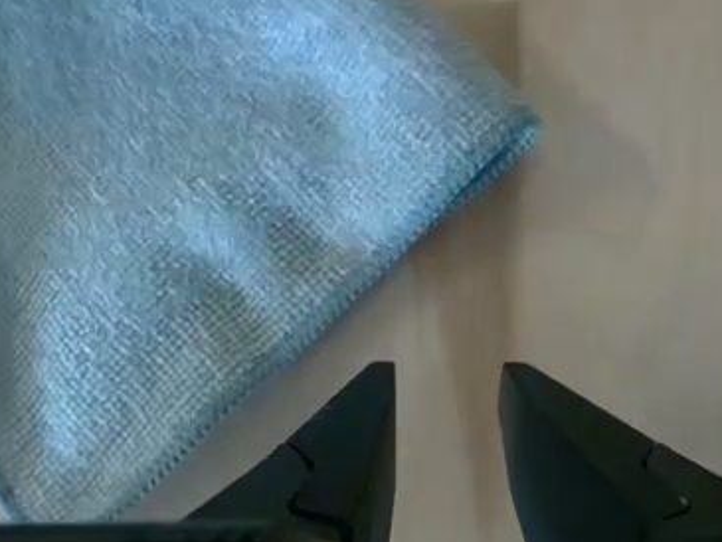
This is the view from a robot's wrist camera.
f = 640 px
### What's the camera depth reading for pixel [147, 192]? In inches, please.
6.1

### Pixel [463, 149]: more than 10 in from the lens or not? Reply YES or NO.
NO.

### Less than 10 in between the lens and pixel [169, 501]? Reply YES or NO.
YES.

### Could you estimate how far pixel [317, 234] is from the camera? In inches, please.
5.6

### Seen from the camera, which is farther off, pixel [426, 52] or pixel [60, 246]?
pixel [60, 246]

